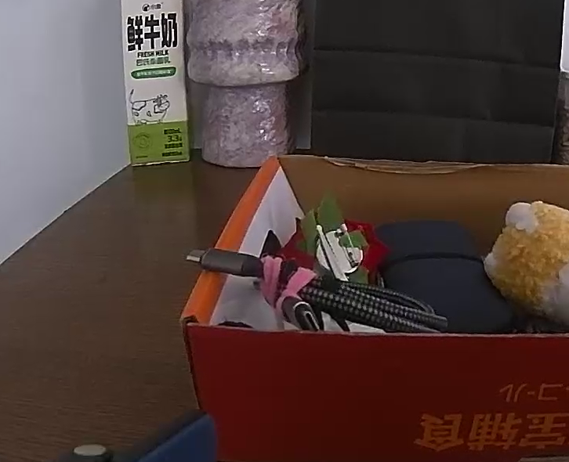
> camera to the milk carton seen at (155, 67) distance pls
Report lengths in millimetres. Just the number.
646
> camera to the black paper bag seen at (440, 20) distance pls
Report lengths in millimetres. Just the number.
555
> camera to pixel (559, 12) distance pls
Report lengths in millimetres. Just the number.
513
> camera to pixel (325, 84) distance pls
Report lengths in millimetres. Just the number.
605
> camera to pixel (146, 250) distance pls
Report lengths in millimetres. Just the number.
460
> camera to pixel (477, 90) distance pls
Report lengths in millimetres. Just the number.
568
